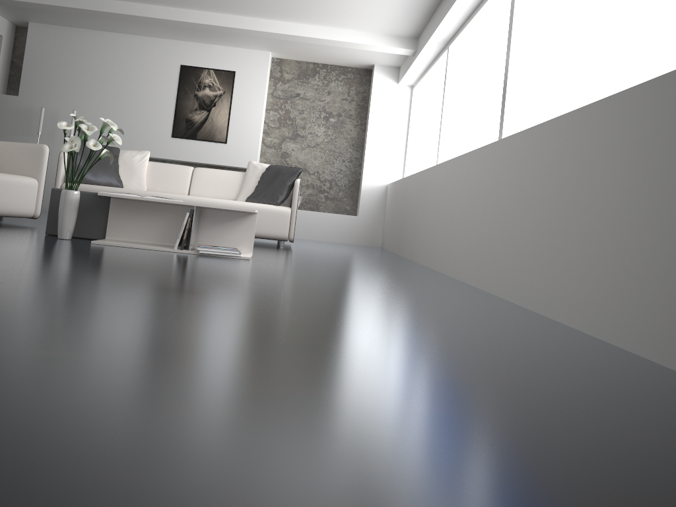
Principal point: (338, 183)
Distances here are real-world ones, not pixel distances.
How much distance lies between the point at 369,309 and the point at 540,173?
3.72 ft

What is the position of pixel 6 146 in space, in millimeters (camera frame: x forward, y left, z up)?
(4851, 2768, 313)

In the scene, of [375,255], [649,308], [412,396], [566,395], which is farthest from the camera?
[375,255]

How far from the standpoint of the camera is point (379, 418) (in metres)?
0.94

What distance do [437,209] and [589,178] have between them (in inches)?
100

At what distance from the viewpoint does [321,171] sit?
821 centimetres

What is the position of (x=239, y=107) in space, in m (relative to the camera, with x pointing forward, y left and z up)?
(7.91, 1.34, 1.03)

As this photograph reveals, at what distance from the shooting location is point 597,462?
85 cm

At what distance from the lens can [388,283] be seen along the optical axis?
313cm

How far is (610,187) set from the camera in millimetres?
2047

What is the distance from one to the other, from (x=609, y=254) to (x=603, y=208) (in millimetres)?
172

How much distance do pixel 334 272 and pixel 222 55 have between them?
17.3 ft

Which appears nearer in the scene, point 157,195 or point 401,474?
point 401,474

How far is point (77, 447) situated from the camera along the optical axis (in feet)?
2.33

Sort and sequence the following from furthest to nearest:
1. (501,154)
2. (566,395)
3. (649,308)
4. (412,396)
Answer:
(501,154) > (649,308) > (566,395) > (412,396)

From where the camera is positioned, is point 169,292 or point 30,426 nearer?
point 30,426

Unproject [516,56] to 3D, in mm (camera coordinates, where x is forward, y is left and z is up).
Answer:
(3991, -1226, 874)

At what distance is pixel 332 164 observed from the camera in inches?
324

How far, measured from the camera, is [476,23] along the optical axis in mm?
5232

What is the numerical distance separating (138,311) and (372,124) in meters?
6.58

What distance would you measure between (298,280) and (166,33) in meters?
5.84

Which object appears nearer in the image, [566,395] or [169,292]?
[566,395]

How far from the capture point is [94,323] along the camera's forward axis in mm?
1398
